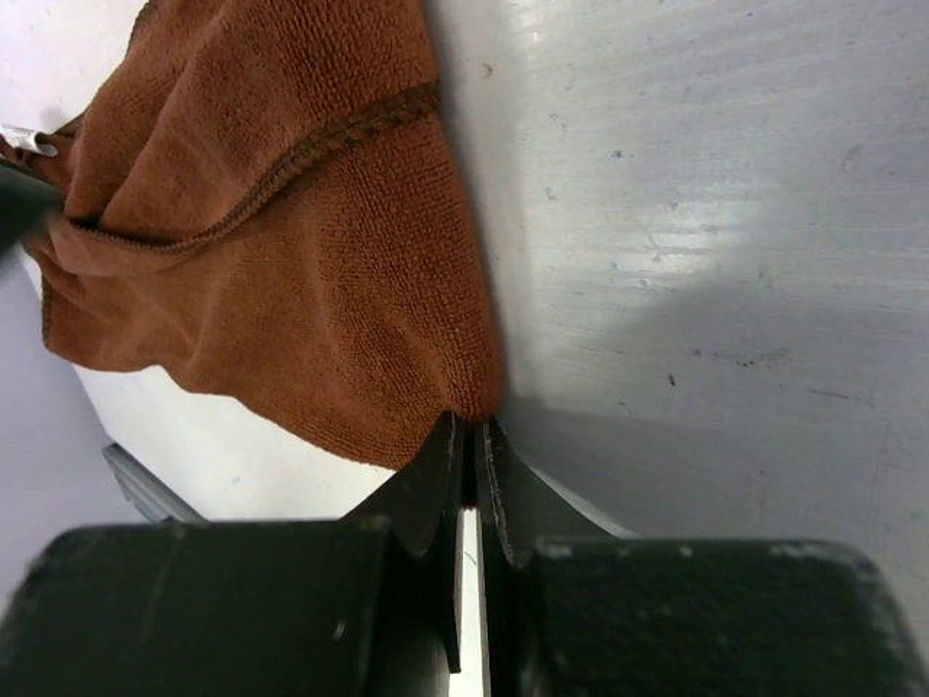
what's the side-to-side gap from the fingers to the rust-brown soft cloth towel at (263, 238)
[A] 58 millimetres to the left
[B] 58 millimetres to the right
A

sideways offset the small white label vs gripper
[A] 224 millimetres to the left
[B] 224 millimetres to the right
A

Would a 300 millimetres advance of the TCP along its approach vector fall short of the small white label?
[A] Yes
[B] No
B

